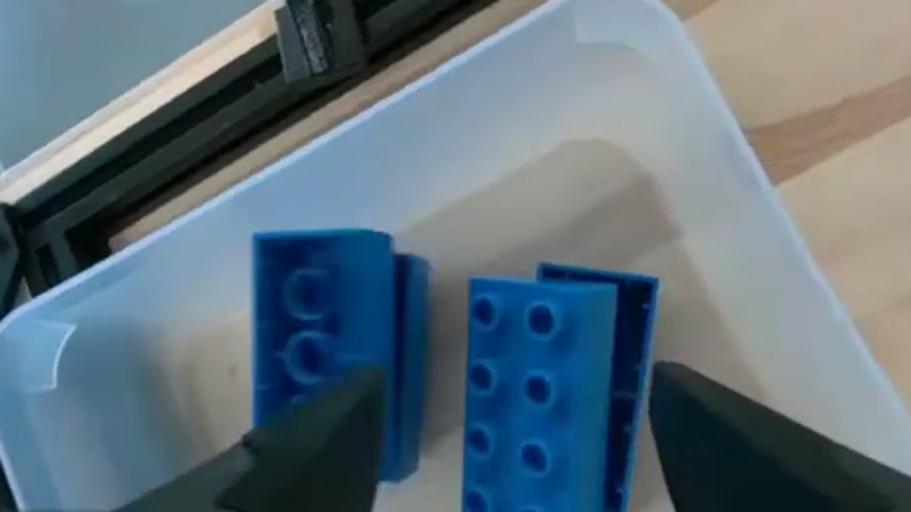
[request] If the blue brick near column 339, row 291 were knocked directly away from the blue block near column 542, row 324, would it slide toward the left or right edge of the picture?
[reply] left
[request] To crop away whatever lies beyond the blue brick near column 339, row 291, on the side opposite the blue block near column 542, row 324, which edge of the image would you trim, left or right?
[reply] left
